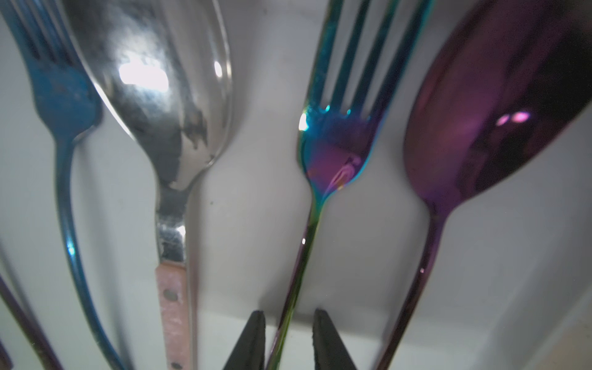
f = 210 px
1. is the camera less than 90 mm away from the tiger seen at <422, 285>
The camera can't see the tiger from here.
2. Depth-wise, the rainbow fork seen at <333, 150> or the point at <465, 325>: which comes first?
The rainbow fork seen at <333, 150>, it seems.
3. Do you see a dark purple spoon anywhere?
yes
4. Give the depth of the point at <315, 329> relative to the camera.
79 mm from the camera.
